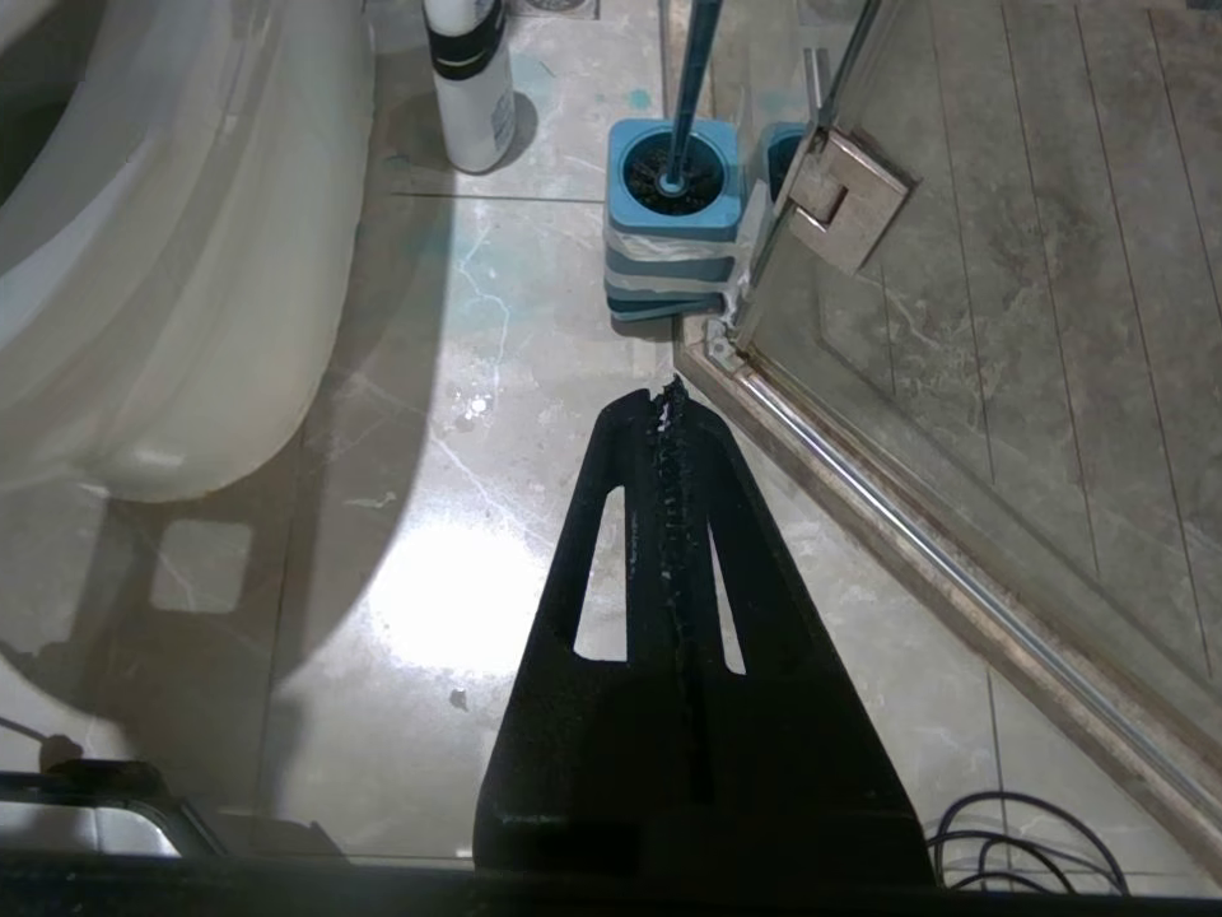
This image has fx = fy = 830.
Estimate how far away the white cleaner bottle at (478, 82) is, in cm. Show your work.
Actual span ≈ 7.0 cm
Endpoints: (435, 87), (511, 79)
Span in pixels = √((511 − 435)² + (87 − 79)²) = 76 px
Distance from the camera = focal length × actual span / span in pixels = 830 × 7.0 / 76 = 76.4 cm
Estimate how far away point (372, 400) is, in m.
0.728
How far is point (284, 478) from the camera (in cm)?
70.2
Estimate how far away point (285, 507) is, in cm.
69.3
